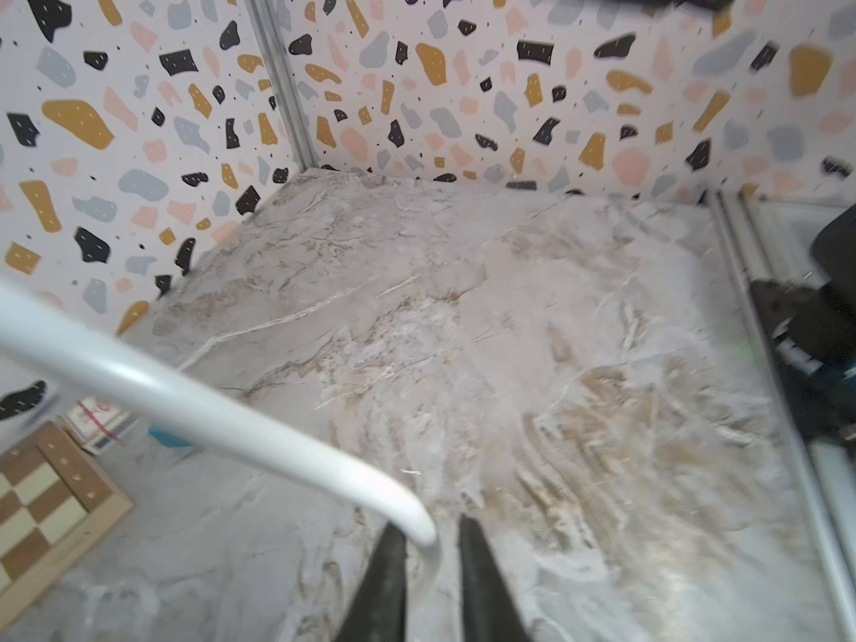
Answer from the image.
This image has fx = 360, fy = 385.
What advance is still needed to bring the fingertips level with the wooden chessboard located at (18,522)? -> About 13 centimeters along the axis.
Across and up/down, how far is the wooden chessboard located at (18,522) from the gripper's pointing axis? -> In the gripper frame, pointing the fingers straight at the wooden chessboard located at (18,522) calls for a shift of 32 centimeters to the left and 16 centimeters down.
